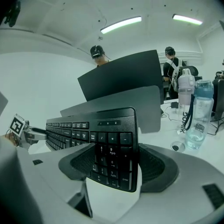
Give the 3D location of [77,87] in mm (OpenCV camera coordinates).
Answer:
(-995, -685, 1712)

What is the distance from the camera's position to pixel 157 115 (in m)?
0.275

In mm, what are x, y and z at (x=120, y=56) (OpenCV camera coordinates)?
(334, -2554, 2489)

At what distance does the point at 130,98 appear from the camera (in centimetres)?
29.4

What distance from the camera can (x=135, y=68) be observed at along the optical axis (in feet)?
1.157

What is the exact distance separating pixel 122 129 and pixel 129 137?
0.050 feet

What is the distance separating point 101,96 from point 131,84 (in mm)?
250

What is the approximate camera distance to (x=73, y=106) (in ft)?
1.536

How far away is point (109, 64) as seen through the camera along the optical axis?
0.389 metres

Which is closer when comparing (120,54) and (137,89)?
(137,89)

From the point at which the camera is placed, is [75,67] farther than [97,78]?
Yes

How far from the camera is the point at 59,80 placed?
124.4 centimetres

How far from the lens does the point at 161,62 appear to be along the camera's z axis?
80.94 inches

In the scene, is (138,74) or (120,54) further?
(120,54)

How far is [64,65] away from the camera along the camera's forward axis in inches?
53.45

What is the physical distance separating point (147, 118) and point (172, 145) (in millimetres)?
176

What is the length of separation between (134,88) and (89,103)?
1.004 feet
